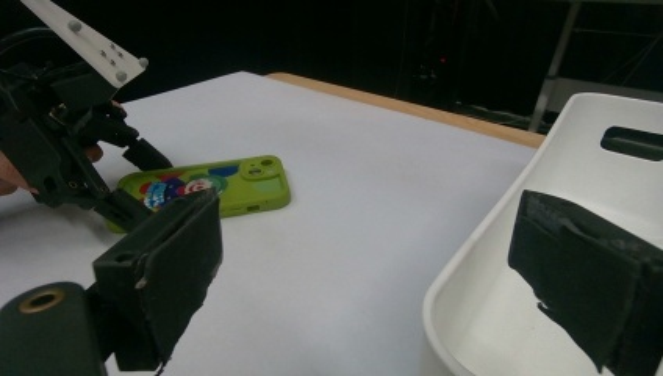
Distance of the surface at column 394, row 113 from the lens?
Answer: 48.2 centimeters
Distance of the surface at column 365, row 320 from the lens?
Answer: 20.6 centimeters
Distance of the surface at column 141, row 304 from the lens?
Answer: 6.1 centimeters
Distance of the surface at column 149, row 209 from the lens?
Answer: 26.6 centimeters
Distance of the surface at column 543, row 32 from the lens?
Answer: 177.0 centimeters
